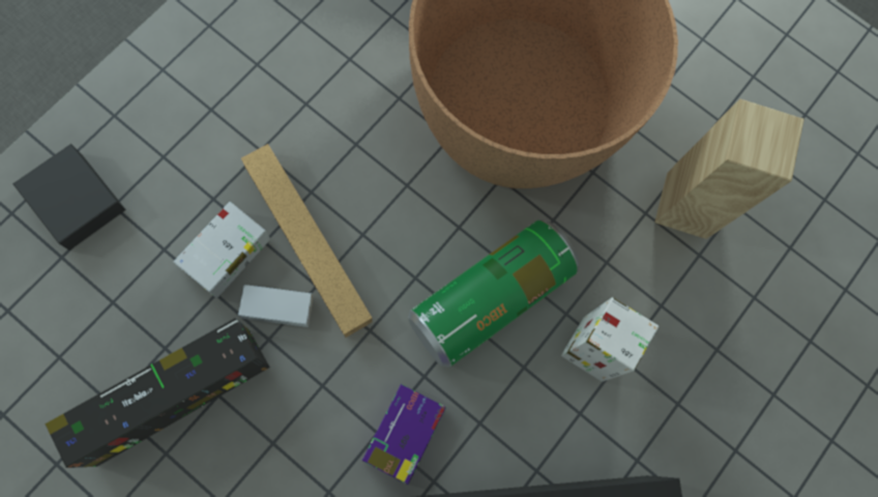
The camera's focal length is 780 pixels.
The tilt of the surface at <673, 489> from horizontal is 0°.
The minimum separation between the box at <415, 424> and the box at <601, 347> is 4.0 inches.
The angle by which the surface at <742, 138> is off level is 0°.
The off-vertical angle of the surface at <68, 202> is 90°.
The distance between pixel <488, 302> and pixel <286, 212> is 7.0 inches.
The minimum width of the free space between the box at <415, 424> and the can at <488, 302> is 1.0 inches.
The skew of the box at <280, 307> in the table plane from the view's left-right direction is 7°.
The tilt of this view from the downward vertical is 15°.
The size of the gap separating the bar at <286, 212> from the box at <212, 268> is 0.5 inches.
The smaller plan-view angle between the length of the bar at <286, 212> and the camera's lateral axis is 58°.
